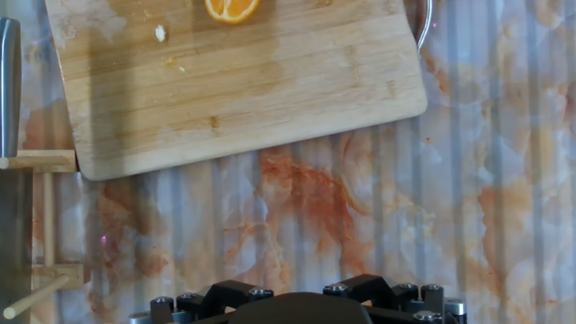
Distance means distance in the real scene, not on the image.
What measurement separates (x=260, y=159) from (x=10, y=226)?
22.0 cm

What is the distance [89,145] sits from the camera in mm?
428

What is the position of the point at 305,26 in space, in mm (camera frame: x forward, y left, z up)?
(427, -17, 129)

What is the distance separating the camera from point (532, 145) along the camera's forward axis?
0.444 metres

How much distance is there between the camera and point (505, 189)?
44.5 cm

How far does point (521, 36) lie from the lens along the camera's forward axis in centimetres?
44.3

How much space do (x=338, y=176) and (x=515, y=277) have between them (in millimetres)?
205

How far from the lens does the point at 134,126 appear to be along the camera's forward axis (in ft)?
1.404

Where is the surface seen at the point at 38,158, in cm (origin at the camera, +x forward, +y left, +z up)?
(39.1, 21.3, 0.3)

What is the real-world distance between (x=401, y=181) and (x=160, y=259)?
25.1 cm

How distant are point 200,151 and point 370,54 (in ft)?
0.612

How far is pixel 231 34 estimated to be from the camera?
16.83 inches

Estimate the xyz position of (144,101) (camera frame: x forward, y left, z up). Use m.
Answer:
(0.428, 0.135, 0.057)

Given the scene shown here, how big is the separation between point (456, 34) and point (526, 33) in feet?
0.232

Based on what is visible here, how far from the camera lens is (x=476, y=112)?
0.444 meters

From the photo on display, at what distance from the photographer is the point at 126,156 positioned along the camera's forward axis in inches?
16.86

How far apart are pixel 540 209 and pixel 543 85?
124mm

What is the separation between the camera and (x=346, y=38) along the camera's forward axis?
0.427 meters
